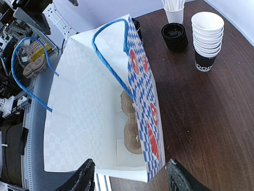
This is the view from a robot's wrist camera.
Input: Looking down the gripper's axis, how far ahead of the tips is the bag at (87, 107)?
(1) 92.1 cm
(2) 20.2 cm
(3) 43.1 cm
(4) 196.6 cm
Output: (2) 20.2 cm
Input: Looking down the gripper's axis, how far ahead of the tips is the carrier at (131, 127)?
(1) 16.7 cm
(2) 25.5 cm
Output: (2) 25.5 cm
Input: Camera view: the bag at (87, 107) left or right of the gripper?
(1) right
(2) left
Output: (2) left
